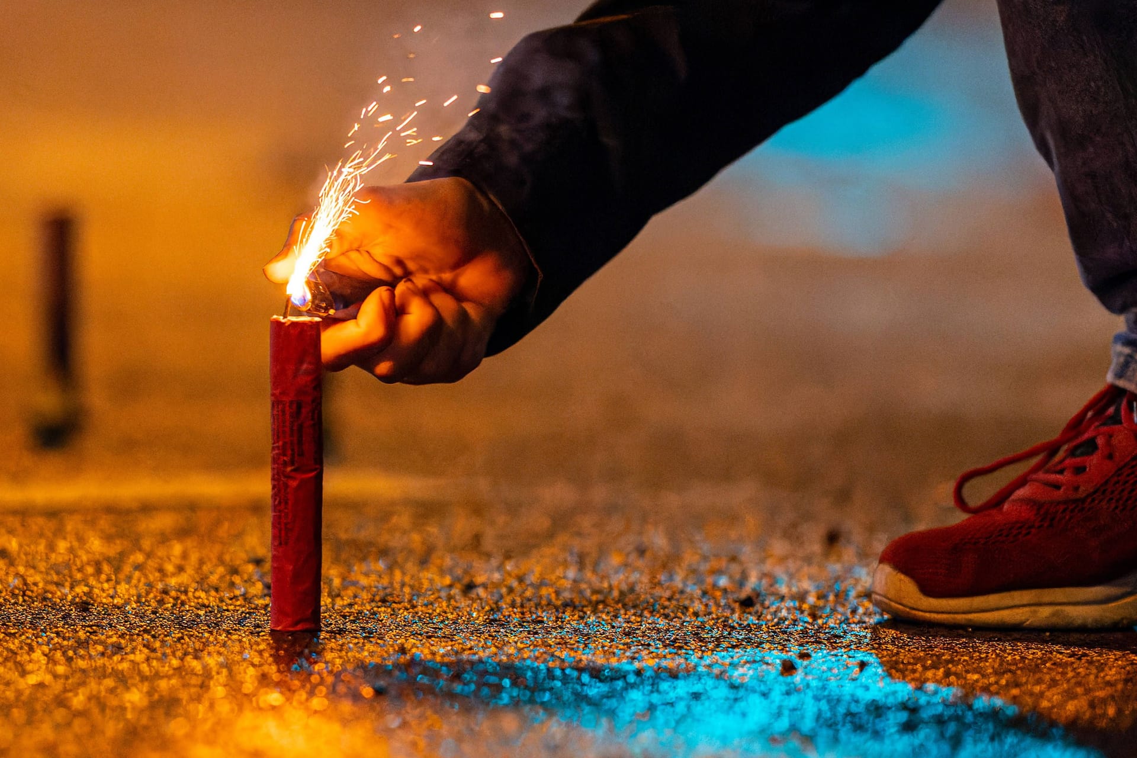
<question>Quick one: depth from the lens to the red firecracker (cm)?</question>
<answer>86.3 cm</answer>
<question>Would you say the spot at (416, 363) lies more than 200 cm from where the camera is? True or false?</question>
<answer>False</answer>
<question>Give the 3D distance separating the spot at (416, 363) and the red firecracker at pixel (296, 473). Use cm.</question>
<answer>8.4 cm</answer>
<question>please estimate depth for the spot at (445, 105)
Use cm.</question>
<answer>99.1 cm</answer>
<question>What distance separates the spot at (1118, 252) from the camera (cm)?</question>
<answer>98.2 cm</answer>
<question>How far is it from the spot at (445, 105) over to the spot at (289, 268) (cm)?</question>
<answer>18.2 cm</answer>
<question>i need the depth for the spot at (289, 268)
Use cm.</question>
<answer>85.6 cm</answer>
